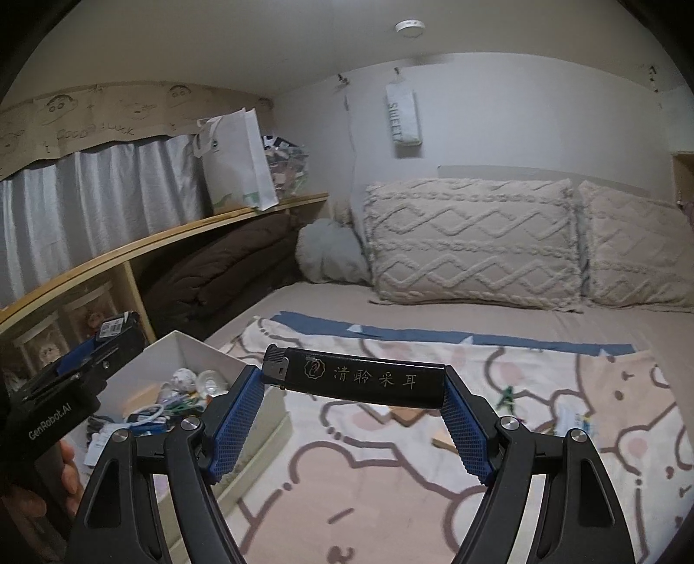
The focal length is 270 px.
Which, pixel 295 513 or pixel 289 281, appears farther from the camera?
pixel 289 281

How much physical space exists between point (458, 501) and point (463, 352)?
0.272 m

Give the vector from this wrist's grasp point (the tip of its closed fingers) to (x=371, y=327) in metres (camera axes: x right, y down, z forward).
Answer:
(0.051, 0.030, 0.484)

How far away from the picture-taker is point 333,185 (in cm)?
127.7

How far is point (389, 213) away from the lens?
75.4 cm

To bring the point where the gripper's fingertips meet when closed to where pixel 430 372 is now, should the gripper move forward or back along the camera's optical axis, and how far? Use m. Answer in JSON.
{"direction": "back", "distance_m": 0.028}

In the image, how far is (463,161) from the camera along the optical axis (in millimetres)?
971

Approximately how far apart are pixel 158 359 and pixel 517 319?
819 millimetres

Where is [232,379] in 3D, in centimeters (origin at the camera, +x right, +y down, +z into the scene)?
(-18.6, 12.8, 38.4)

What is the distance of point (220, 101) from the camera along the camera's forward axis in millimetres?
882

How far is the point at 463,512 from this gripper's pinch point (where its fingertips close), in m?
0.254

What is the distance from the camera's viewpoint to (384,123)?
102.8 centimetres

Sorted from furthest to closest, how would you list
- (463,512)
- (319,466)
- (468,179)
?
(468,179), (319,466), (463,512)

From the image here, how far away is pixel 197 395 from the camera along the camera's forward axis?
15.58 inches

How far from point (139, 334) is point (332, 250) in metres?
0.788

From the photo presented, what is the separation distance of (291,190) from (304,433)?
0.882 metres

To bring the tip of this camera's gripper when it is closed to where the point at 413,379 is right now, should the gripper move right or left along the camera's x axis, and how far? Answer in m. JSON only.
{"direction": "right", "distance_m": 0.024}

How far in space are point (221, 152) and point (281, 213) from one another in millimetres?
354

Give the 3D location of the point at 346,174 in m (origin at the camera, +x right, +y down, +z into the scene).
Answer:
(-0.013, -0.611, 1.222)

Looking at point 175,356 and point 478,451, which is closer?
point 478,451

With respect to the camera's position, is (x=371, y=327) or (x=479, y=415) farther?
(x=371, y=327)

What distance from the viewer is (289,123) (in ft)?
3.970

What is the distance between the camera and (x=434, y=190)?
72.2 cm

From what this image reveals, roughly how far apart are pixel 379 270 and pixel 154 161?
3.072 ft

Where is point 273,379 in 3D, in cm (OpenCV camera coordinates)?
(-3.2, 3.4, 10.5)

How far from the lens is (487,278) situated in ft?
2.203

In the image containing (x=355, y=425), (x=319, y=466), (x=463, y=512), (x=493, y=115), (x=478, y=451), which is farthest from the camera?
(x=493, y=115)
